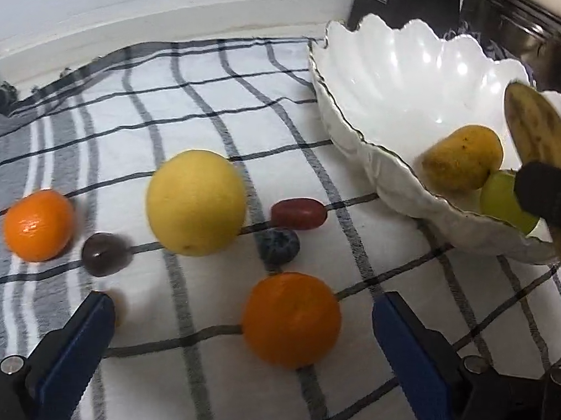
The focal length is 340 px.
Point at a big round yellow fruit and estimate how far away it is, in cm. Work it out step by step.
Pixel: (197, 193)
Endpoints: (195, 150), (195, 255)
Apparent size = 255 - 150 = 105 px
Physical size ≈ 5.6 cm
Distance from the camera = focal length · physical size / apparent size = 340 · 5.6 / 105 = 18.1 cm
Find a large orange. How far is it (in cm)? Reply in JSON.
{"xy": [292, 313], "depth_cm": 13.9}
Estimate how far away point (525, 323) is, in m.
0.15
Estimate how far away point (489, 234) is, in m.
0.13
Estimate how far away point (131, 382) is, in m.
0.15
